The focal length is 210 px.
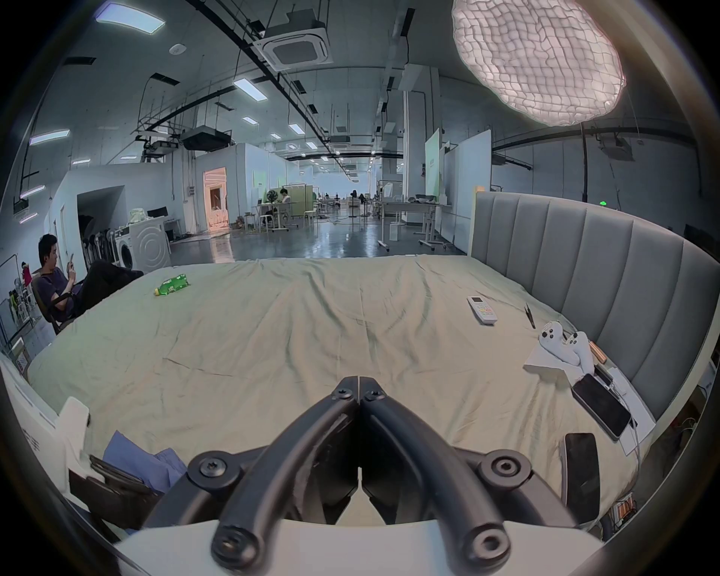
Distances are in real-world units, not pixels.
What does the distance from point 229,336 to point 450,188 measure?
3974 mm

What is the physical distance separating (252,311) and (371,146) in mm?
7660

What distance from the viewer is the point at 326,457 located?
61 millimetres

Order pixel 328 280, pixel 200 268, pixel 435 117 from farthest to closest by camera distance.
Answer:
1. pixel 435 117
2. pixel 200 268
3. pixel 328 280

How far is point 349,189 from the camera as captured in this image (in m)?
6.504

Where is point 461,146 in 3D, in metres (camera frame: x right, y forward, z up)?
(1.614, 2.654, 2.254)

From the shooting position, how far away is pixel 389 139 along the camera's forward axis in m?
5.977

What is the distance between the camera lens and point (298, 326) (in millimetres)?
482

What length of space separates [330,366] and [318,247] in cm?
333.7

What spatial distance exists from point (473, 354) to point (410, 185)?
571.3 cm

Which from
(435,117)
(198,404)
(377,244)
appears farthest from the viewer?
(435,117)

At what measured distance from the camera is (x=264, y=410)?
271mm

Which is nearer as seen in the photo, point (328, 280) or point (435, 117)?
point (328, 280)

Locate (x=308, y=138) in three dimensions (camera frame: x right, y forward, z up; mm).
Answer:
(-1815, 6112, 5251)

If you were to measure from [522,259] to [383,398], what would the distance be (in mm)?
827

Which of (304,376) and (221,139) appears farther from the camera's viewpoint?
(221,139)

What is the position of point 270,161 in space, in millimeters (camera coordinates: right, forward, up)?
(-3126, 6123, 4390)

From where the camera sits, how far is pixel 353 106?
5.582m

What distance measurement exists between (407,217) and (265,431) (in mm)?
5903

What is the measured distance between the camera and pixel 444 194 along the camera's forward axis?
331.9 cm

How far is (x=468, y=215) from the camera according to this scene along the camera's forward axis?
2785 millimetres

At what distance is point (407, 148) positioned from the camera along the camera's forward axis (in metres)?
4.848

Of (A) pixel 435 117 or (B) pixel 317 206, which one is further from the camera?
(B) pixel 317 206
